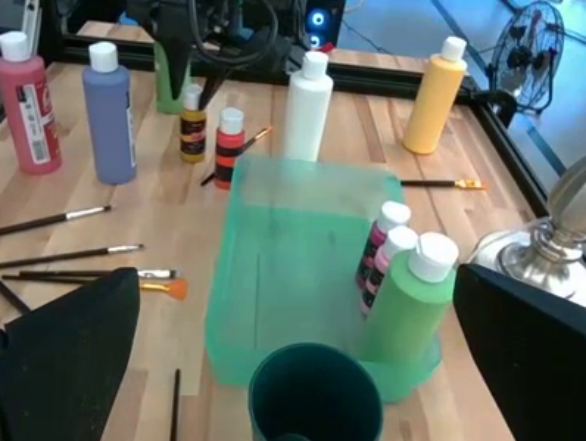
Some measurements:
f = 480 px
Question: If the two vertical halves of the frame changed places, would the pink paint bottle near (x=395, y=211) be found to the right of the centre line?
[A] yes [B] no
Answer: [B]

Question: Hit the pink paint bottle near (x=395, y=211) sideways toward the farthest side edge of the frame. Which way is that, right or left?
[A] left [B] right
Answer: [A]

Question: Would a gripper moving from the green bottle near (x=415, y=294) to the dark green cup need to go rightward in the frame?
[A] no [B] yes
Answer: [A]

Question: Which object has less sideways clearance from the picture's right border, the dark green cup or the green bottle near (x=415, y=294)?
[A] the dark green cup [B] the green bottle
Answer: [B]

Question: To touch the dark green cup, would the camera have to travel farther than the small paint bottle near (x=228, y=148) is from it?
[A] no [B] yes
Answer: [A]

